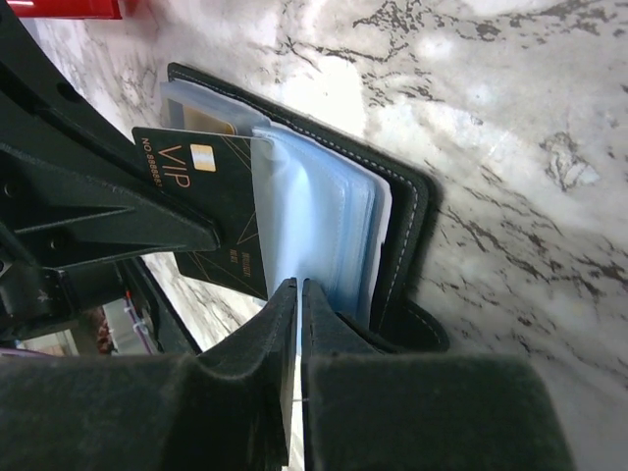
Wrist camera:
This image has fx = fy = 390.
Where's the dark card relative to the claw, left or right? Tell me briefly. Aligning the TCP with the dark card requires a shift to the left.
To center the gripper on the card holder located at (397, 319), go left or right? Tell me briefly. For alignment with the card holder located at (397, 319), the direction of travel is right.
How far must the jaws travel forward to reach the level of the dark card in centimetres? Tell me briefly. Looking down the gripper's axis, the fingertips are behind the dark card by 3.5 centimetres.
